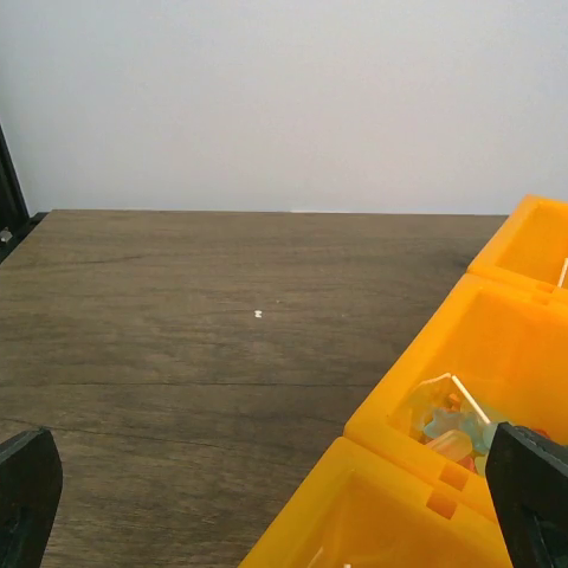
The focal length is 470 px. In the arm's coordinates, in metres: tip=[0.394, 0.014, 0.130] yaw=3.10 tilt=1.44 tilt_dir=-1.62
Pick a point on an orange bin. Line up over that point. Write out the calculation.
Orange bin: at (359, 514)
Spot straight below the gripper: (270, 554)
Gap right in the picture ≈ 0.027 m
Gap up in the picture ≈ 0.020 m
Picture right, in the arm's axes = (cos(yaw), sin(yaw)) = (cos(3.10), sin(3.10)) = (-0.999, 0.042)
Picture up, in the arm's axes = (-sin(yaw), cos(yaw)) = (-0.042, -0.999)
Move = gap right × picture right + gap up × picture up = 0.027 × (-0.999, 0.042) + 0.020 × (-0.042, -0.999) = (-0.028, -0.019) m
Goal = tip + move = (0.394, 0.014) + (-0.028, -0.019) = (0.366, -0.005) m
Distance to move = √((-0.028)² + (-0.019)²) = 0.034 m
Lined up already (within 0.02 m)? 0.034 ≥ 0.02, so no
